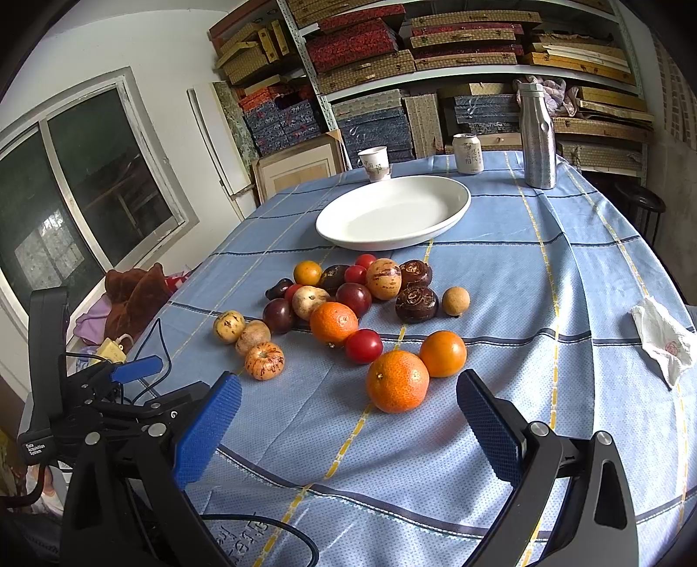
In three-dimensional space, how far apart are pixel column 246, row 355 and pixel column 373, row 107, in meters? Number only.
1.456
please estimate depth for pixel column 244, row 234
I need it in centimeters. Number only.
61.5
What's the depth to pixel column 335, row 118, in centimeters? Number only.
130.1
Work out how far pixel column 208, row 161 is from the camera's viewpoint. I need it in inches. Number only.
52.1
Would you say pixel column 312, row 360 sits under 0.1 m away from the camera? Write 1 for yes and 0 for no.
0
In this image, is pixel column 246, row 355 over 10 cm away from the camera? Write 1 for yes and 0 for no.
1
